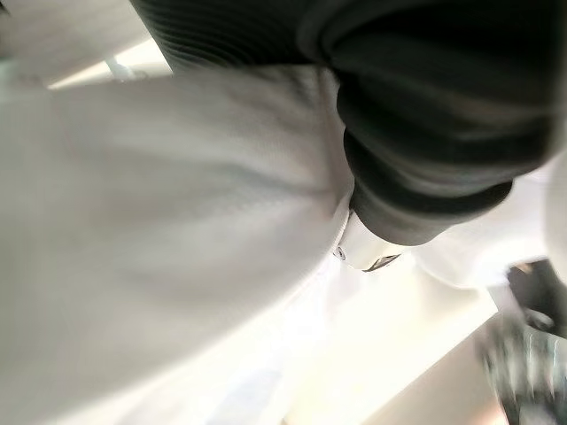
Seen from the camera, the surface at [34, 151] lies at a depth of 81 millimeters.
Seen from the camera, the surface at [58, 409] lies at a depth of 75 millimeters.
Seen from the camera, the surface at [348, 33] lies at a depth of 46 millimeters.
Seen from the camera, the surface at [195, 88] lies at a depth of 84 millimeters.
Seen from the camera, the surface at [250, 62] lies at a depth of 79 millimeters.
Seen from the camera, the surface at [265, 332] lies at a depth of 114 millimeters.
